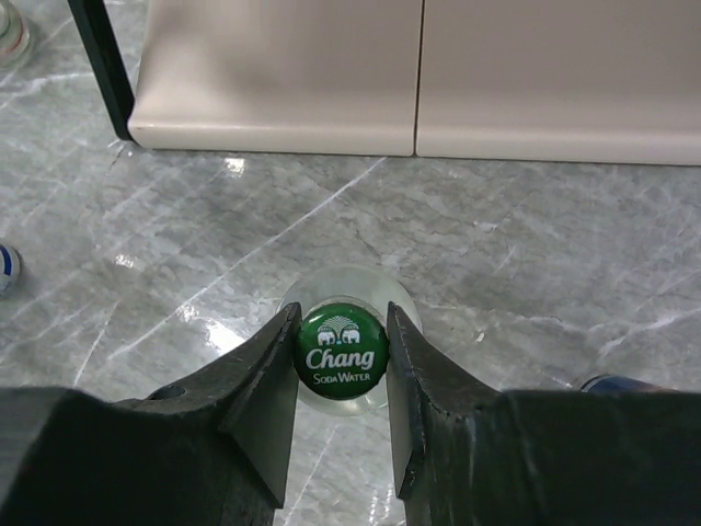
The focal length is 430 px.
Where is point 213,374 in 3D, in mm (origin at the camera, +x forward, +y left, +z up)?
(84, 29, -22)

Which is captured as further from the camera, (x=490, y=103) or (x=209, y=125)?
(x=209, y=125)

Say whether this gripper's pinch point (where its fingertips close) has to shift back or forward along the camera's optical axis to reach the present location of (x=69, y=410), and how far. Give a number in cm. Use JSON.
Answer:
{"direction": "back", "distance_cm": 11.5}

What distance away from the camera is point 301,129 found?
0.329 meters

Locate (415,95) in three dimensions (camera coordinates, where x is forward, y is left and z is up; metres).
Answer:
(0.322, -0.043, 0.124)

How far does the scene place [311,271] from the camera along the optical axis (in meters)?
0.339

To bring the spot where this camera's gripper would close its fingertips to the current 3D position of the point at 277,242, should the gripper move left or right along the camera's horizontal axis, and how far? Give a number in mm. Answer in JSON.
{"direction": "left", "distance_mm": 60}

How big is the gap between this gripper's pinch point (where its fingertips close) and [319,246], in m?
0.196

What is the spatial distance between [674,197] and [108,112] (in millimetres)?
442

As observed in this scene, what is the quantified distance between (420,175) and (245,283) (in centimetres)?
16.2

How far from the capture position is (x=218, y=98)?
33.9cm

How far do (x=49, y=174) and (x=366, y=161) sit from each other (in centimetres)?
28.2

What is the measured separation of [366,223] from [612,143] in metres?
0.186

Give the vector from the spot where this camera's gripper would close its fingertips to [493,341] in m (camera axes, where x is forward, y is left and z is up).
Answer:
(0.167, -0.104, -0.041)

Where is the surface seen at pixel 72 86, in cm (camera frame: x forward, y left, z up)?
(38.7, 26.0, 15.9)

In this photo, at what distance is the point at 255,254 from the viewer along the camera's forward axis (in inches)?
13.63

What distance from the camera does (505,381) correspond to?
0.312 metres

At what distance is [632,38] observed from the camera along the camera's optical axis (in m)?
0.307

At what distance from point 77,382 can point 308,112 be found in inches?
11.37

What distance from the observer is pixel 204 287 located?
0.348m

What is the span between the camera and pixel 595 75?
307 mm

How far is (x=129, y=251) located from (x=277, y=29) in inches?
8.63

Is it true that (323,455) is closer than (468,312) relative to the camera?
Yes

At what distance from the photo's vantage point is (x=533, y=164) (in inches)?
12.98
